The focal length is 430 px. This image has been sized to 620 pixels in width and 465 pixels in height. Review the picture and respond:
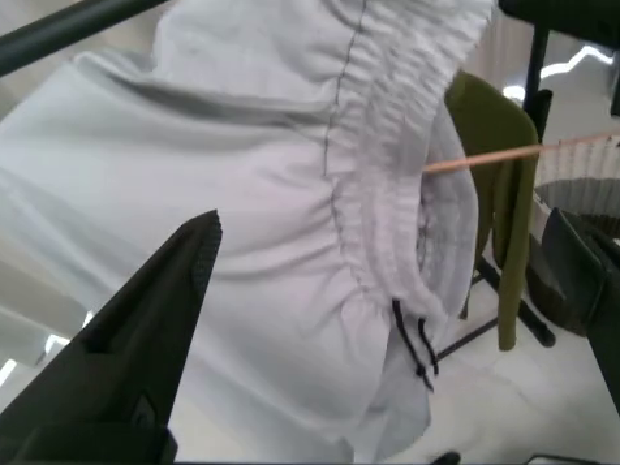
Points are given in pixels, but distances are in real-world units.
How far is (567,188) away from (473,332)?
49.4cm

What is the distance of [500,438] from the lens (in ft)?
3.48

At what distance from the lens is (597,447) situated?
0.99 metres

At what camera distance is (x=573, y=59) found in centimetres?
169.8

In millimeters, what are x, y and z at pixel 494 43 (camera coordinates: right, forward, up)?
(653, 1444, 670)

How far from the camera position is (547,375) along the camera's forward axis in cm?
111.6

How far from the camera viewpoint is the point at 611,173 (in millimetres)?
1026

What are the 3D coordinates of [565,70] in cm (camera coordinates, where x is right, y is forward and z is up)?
(111.0, 173.9, 70.2)

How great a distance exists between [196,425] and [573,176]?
130.0 centimetres

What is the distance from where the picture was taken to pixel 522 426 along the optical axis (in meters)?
1.06

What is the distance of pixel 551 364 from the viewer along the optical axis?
113.0 cm

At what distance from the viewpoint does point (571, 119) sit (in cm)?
160.0

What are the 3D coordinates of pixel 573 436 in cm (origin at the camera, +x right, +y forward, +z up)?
(67.2, 101.5, -52.3)

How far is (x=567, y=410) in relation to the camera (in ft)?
3.45

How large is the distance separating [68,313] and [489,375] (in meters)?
1.44

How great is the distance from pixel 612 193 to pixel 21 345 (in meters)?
1.94
